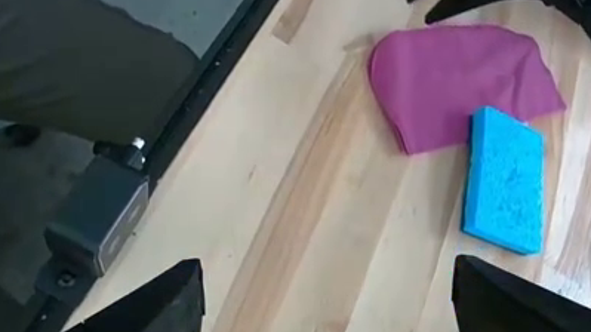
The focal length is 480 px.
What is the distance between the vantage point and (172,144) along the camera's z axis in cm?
29.4

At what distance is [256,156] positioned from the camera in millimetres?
312

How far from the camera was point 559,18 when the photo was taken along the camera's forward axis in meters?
0.50

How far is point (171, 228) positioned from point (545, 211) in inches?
11.67

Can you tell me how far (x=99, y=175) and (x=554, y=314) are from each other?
7.59 inches

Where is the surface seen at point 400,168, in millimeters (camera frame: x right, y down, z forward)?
(76, 2, 351)

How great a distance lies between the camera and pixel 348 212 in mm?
321

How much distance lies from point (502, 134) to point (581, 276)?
13.0 cm

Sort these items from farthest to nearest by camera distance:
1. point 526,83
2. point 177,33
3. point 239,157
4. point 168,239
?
point 177,33
point 526,83
point 239,157
point 168,239

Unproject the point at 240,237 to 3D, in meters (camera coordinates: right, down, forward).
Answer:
(-0.033, 0.043, 0.287)

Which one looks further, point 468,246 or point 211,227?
point 468,246

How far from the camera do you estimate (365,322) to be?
0.29m

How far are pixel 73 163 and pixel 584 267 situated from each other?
3.059 feet

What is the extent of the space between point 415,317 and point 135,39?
0.48 metres

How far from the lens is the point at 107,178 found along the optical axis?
21.8 centimetres

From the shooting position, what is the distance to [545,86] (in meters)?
0.45

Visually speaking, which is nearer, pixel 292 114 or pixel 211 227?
pixel 211 227

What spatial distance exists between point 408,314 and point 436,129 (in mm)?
147

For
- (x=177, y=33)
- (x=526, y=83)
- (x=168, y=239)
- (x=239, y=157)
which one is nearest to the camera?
(x=168, y=239)

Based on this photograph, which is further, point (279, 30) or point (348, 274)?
point (279, 30)

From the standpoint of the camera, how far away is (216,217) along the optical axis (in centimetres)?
28.7

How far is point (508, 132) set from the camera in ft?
1.23

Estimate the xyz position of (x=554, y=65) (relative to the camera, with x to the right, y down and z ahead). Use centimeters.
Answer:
(24.7, -9.5, 46.8)
